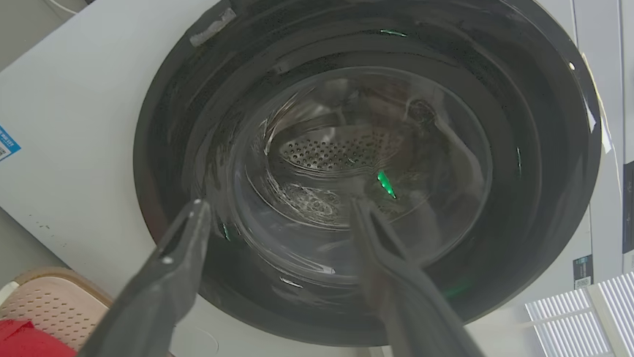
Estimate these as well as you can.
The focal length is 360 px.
### What is the depth value of the spot at pixel (263, 323)? Tell me briefly.
About 530 mm.

### Could you work out the distance between the spot at pixel (297, 212) and the spot at pixel (42, 31)? Tell me briefly.
About 701 mm, straight-line.

### Estimate how far the spot at pixel (419, 254) lies from the spot at pixel (238, 287) in the physical scene. Answer in a sentence.
That's roughly 256 mm.

### Given the spot at pixel (42, 31) and the spot at pixel (419, 254), return the one closer to the camera. Tell me briefly.
the spot at pixel (419, 254)

### I'd like the distance from the camera to the spot at pixel (270, 194). Tell me briefly.
Looks like 506 mm.

### So how far away from us is the spot at pixel (297, 212) in this picture? Tell me briefly.
531 mm or so.

### is the camera less than 310 mm away from the spot at pixel (238, 287)
Answer yes or no.
No.

### what's the real distance the spot at pixel (263, 323) to the spot at pixel (270, 194)
Answer in a sentence.
That's roughly 200 mm.

